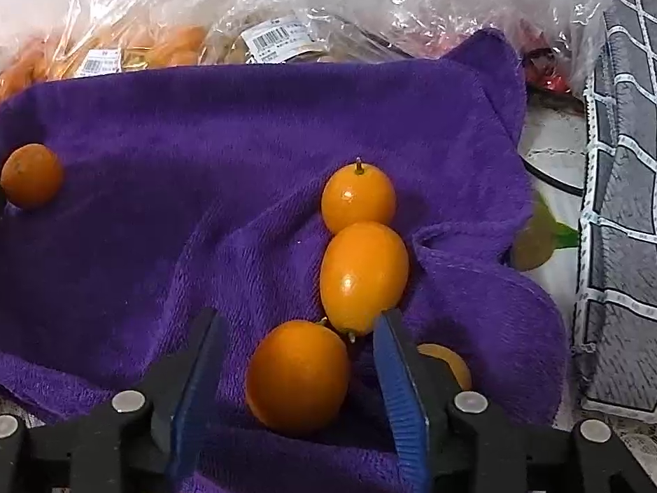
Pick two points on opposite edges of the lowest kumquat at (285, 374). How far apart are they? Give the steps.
Real size ≈ 3.1 cm
Edges: (248, 366), (348, 389)
Size in the image = √((348 - 248)² + (389 - 366)²) = 103 px
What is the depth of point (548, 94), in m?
0.252
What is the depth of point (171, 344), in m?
0.156
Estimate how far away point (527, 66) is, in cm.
25.2
